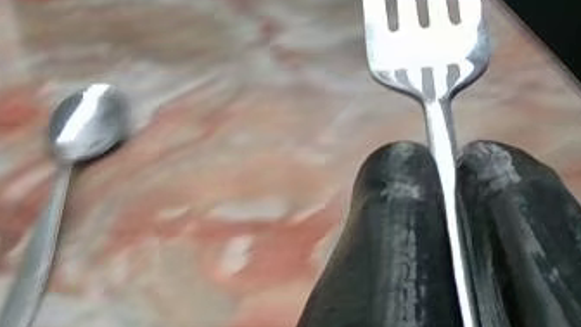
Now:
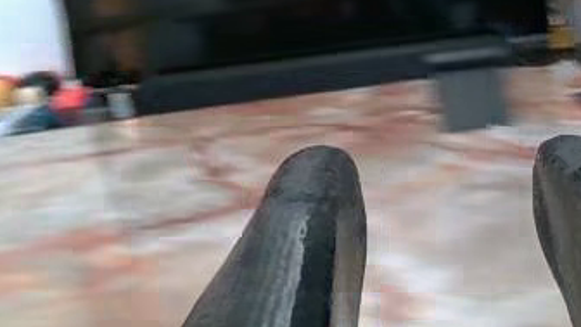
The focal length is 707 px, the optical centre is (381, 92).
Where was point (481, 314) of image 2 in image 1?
[332, 32]
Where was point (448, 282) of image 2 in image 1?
[314, 19]
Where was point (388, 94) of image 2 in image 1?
out of view
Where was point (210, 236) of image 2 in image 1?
out of view
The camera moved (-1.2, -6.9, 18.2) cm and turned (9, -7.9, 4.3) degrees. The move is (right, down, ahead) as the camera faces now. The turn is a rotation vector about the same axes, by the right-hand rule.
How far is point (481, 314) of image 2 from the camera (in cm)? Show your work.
In image 1: (332, 32)
Lens distortion: small
Without the rotation = (332, 32) rotated by (-9, 7.9, -4.3) degrees = (430, 144)
Disparity in y = 144 - 314 = -170 px
Pixels from centre = 144 - 92 = 52 px
Depth = (focal length * move down - pixels from centre * move ahead) / disparity = (707 * (-6.9) - 52 * 18.2) / (-170) = (-4878.3 - 946.4) / (-170) = -5824.7 / (-170) = 34.3 cm
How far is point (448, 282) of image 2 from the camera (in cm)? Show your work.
In image 1: (314, 19)
Lens distortion: small
Without the rotation = (314, 19) rotated by (-9, 7.9, -4.3) degrees = (411, 132)
Disparity in y = 132 - 282 = -150 px
Pixels from centre = 132 - 92 = 40 px
Depth = (focal length * move down - pixels from centre * move ahead) / disparity = (707 * (-6.9) - 40 * 18.2) / (-150) = (-4878.3 - 728) / (-150) = -5606.3 / (-150) = 37.4 cm
